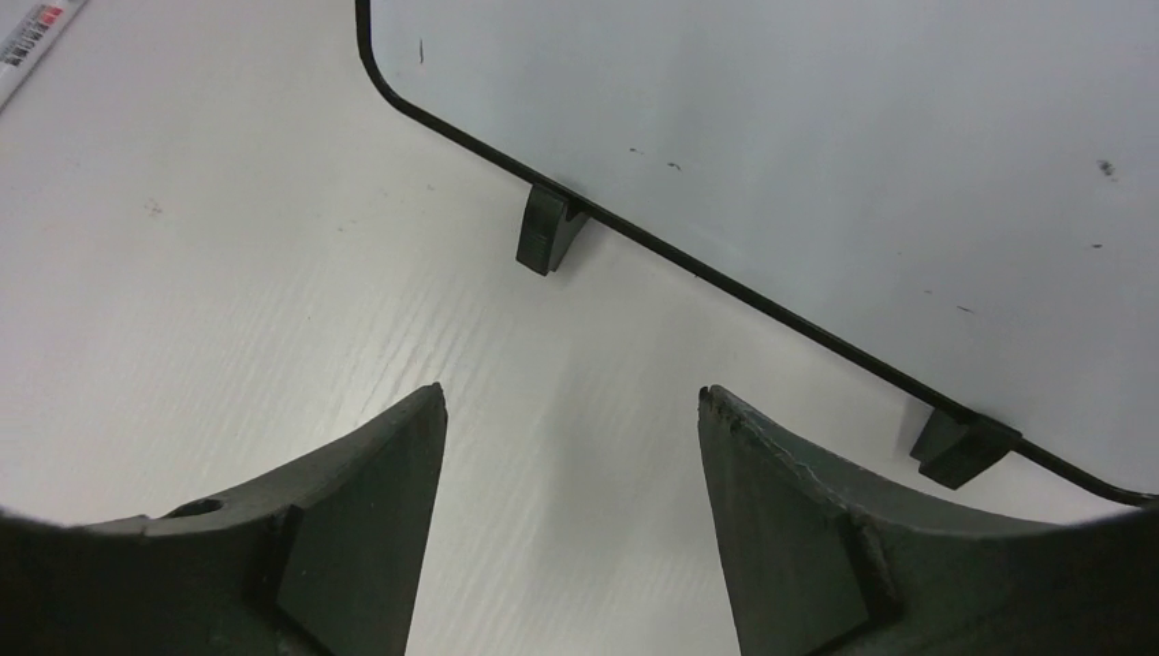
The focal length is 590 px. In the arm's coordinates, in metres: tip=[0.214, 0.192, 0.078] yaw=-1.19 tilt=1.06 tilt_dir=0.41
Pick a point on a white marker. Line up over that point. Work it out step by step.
White marker: at (37, 30)
Where the gripper would land: (580, 406)
Offset right in the image ≈ -0.227 m
Offset up in the image ≈ 0.155 m
Image right, in the arm's axes = (cos(yaw), sin(yaw)) = (cos(-1.19), sin(-1.19)) = (0.372, -0.928)
Image up, in the arm's axes = (-sin(yaw), cos(yaw)) = (0.928, 0.372)
Move = offset right × image right + offset up × image up = -0.227 × (0.372, -0.928) + 0.155 × (0.928, 0.372) = (0.059, 0.268) m
New position = tip + move = (0.214, 0.192) + (0.059, 0.268) = (0.273, 0.460) m
Distance to move = √(0.059² + 0.268²) = 0.274 m
Lined up already (within 0.02 m)? 0.274 ≥ 0.02, so no
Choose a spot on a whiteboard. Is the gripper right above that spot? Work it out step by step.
Whiteboard: at (887, 153)
Where the gripper would land: (580, 406)
Offset right in the image ≈ 0.075 m
Offset up in the image ≈ 0.056 m
Image right, in the arm's axes = (cos(yaw), sin(yaw)) = (cos(-1.19), sin(-1.19)) = (0.372, -0.928)
Image up, in the arm's axes = (-sin(yaw), cos(yaw)) = (0.928, 0.372)
Move = offset right × image right + offset up × image up = 0.075 × (0.372, -0.928) + 0.056 × (0.928, 0.372) = (0.080, -0.049) m
New position = tip + move = (0.214, 0.192) + (0.080, -0.049) = (0.294, 0.143) m
Distance to move = √(0.080² + (-0.049)²) = 0.094 m
Lined up (within 0.02 m)? 0.094 ≥ 0.02, so no
